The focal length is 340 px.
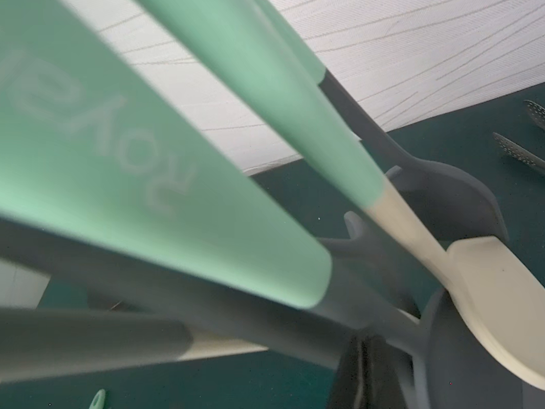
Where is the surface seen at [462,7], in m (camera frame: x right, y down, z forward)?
(0.200, -0.196, 0.315)

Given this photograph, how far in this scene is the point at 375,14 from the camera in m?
0.345

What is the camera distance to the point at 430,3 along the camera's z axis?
1.049 ft

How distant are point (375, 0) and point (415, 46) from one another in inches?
2.92

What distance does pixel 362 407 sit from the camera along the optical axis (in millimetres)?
76

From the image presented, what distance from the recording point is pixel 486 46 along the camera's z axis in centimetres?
34.3

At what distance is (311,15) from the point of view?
0.362 m

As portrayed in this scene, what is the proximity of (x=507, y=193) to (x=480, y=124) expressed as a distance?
100 mm

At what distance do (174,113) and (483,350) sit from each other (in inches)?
6.12

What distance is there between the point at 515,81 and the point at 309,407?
16.83 inches

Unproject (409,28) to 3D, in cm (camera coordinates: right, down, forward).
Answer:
(15.2, -18.5, 34.9)

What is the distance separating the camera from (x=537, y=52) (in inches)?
13.02

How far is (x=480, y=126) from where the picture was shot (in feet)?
1.267

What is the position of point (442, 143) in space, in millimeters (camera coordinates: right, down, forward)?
(223, -74, 412)

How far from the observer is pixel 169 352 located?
0.095m

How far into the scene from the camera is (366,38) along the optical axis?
0.371 meters
